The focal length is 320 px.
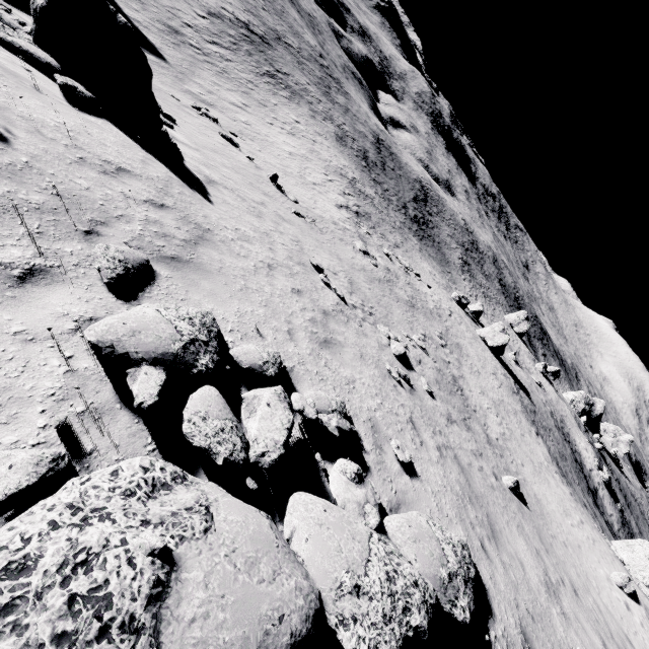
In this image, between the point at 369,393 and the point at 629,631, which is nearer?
the point at 369,393

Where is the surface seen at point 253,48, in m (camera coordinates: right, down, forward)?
(-9.37, -36.22, 42.53)

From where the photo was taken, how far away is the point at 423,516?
17.3 ft

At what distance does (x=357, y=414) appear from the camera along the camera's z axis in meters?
6.92

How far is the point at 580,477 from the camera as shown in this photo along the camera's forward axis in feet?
105

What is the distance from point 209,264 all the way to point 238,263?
3.89 ft

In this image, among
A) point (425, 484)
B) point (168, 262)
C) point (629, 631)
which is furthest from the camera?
point (629, 631)

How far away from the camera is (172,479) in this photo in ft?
9.83

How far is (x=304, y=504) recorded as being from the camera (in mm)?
3691

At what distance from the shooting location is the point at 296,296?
9344mm

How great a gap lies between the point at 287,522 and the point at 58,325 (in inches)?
137

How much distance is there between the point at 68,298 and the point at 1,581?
326 centimetres

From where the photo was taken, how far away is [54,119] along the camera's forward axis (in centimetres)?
684

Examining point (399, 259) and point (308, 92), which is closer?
point (399, 259)

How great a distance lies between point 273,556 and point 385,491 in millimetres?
3164

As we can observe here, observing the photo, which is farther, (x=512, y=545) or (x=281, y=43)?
(x=281, y=43)

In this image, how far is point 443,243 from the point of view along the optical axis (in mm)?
71875

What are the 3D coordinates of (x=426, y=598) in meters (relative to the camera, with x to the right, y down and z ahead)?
(1.14, 3.07, 3.63)

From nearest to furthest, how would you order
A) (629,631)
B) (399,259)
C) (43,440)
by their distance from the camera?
(43,440), (629,631), (399,259)

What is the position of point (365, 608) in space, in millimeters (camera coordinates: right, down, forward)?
(403, 2794, 3188)

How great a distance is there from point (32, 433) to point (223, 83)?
3731 cm

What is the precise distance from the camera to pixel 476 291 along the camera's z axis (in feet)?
239

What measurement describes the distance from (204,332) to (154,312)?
716mm
